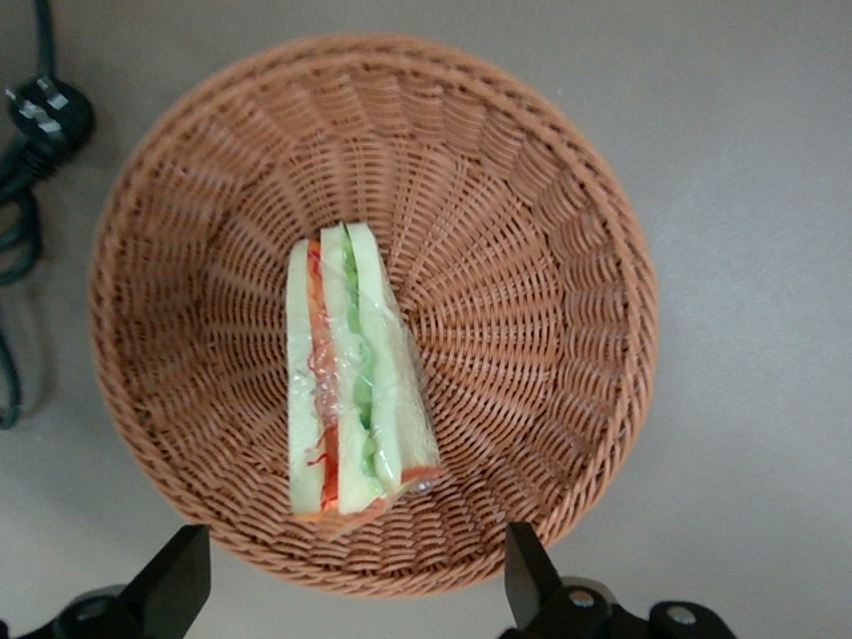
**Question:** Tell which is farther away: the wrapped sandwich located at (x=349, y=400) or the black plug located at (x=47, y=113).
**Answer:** black plug

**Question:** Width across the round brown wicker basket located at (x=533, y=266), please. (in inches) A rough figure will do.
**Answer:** 11

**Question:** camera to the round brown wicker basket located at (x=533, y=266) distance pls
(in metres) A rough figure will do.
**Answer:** 0.29

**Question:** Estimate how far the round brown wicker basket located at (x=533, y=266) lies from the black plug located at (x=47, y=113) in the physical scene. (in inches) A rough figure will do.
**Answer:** 11

